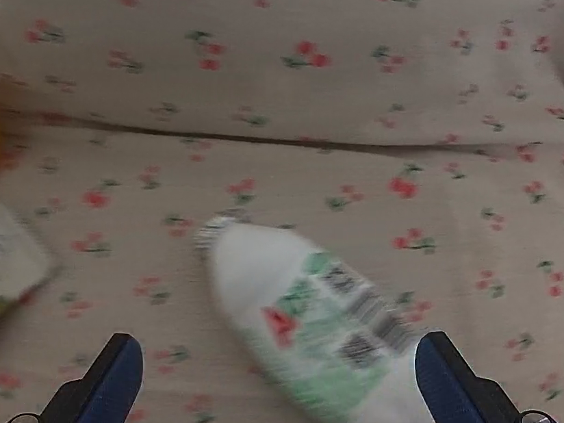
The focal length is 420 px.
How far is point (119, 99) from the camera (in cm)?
18.3
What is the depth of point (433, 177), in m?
0.193
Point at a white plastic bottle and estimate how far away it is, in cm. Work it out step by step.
Location: (313, 322)
Edge pixels: (271, 376), (370, 282)
Size in pixels = √((370 - 271)² + (376 - 282)²) = 137 px
Actual size ≈ 5.1 cm
Depth = focal length · actual size / size in pixels = 420 · 5.1 / 137 = 15.6 cm
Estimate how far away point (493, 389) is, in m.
0.080
